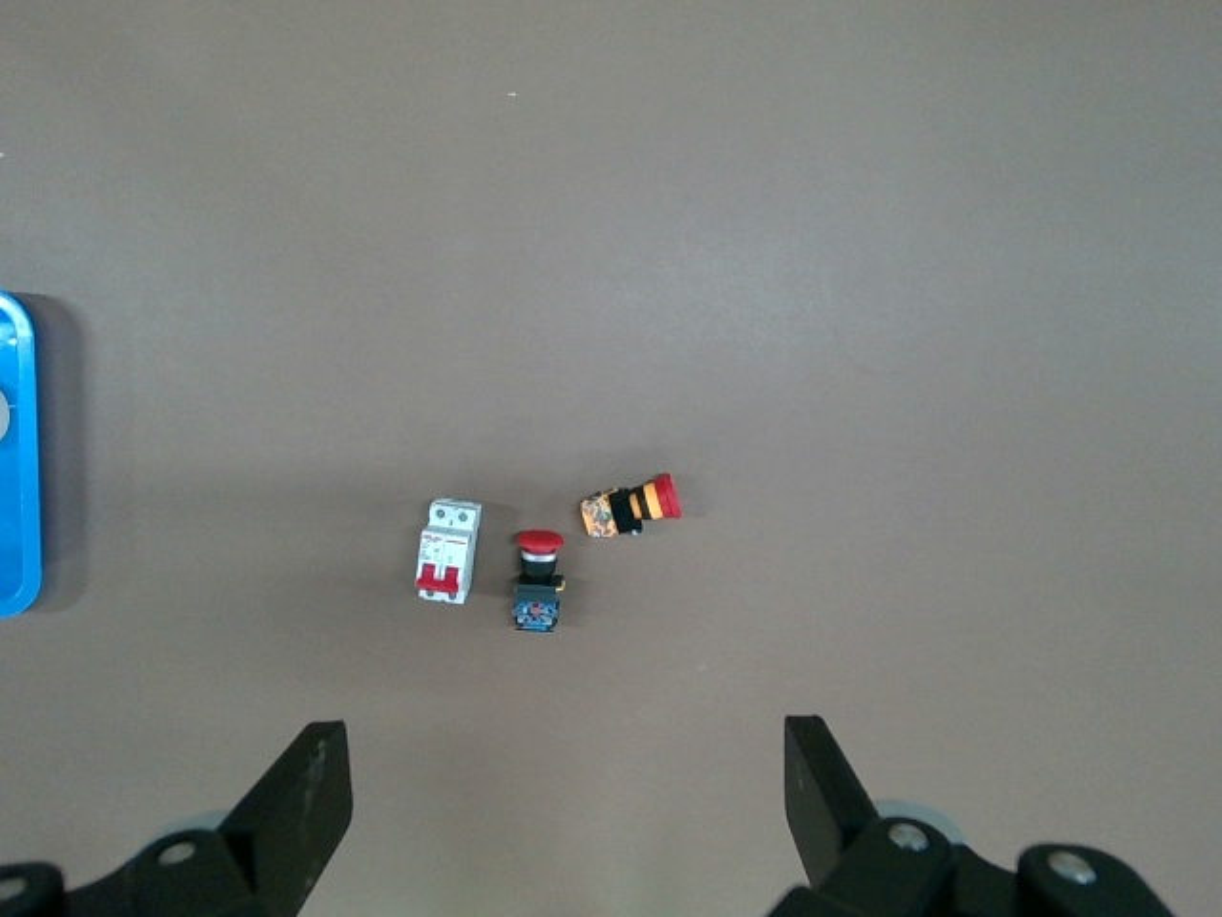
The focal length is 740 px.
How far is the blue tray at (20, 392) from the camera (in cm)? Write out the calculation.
True size ≈ 24.1 cm
Opposite edges: (21, 308), (21, 612)
Size in pixels = 612 − 308 = 304 px
Depth = focal length × true size ÷ size in pixels = 740 × 24.1 ÷ 304 = 58.7 cm
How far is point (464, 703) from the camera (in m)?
0.633
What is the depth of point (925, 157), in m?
0.583
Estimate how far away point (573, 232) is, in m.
0.588
